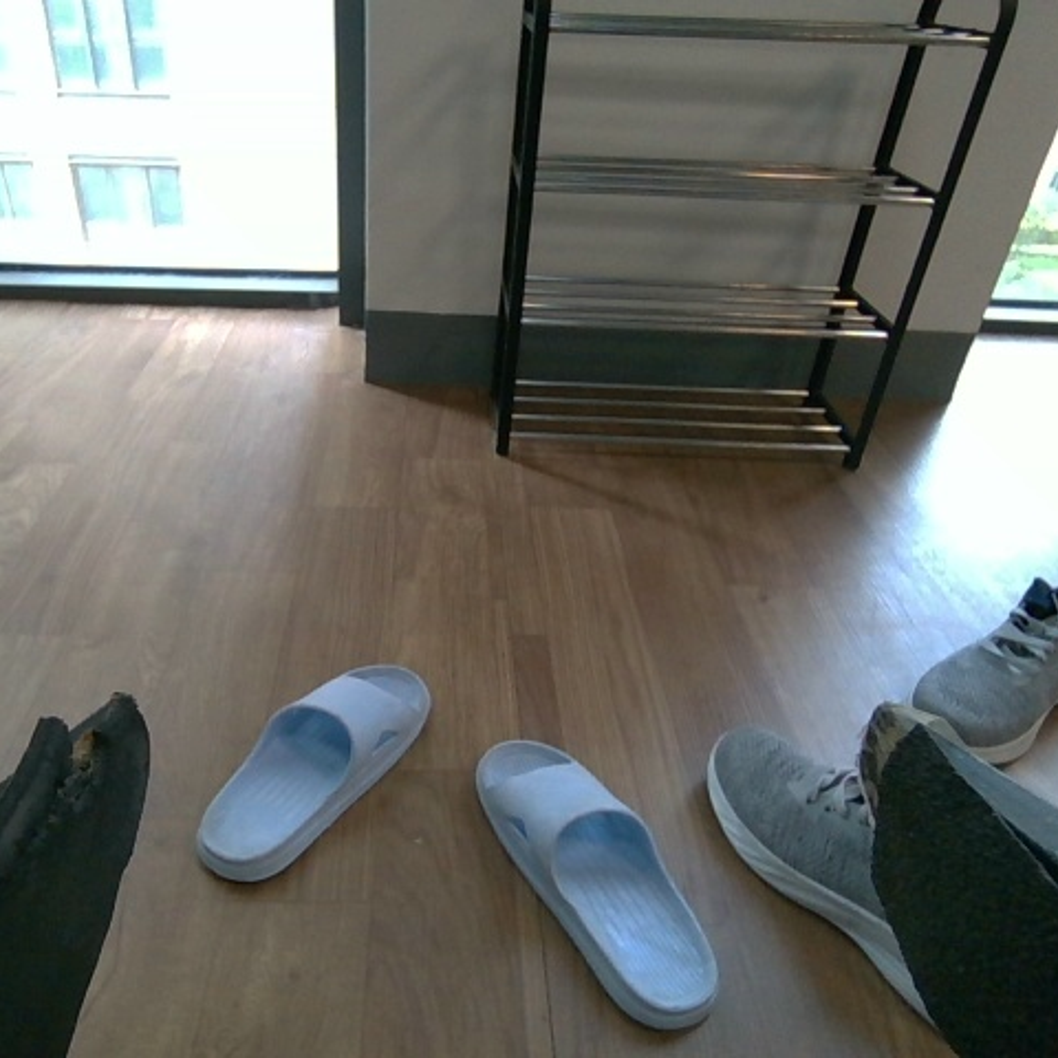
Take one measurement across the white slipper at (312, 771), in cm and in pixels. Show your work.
Actual size ≈ 9.7 cm
Edge pixels: (267, 724), (347, 807)
Size in pixels = √((347 - 267)² + (807 - 724)²) = 115 px
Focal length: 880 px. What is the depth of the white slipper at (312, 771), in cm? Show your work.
Distance = focal length × actual size / size in pixels = 880 × 9.7 / 115 = 74.2 cm
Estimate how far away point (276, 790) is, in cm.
67.7
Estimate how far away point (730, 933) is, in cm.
61.9
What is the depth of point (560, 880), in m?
0.62
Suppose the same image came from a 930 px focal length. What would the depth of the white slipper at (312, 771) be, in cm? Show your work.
Distance = focal length × actual size / size in pixels = 930 × 9.7 / 115 = 78.4 cm
